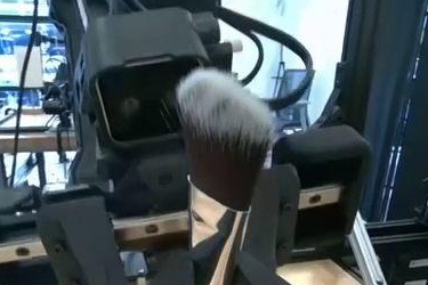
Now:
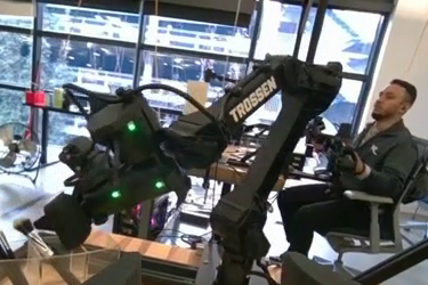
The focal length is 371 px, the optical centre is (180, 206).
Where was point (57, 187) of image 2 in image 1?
out of view
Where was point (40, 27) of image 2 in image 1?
out of view
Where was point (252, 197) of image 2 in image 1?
moved
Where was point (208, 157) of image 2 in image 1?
moved
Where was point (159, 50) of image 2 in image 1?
out of view
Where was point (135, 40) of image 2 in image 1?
out of view
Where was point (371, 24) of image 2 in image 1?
out of view
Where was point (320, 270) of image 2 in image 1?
on the gripper
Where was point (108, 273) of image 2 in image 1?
on the gripper
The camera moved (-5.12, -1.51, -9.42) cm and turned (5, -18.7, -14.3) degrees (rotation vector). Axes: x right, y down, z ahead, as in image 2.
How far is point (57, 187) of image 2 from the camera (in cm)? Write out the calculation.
In image 1: out of view, so can't triangulate
Depth ≈ 385.2 cm
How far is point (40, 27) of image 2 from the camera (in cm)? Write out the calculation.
In image 1: out of view, so can't triangulate
Depth ≈ 412.0 cm
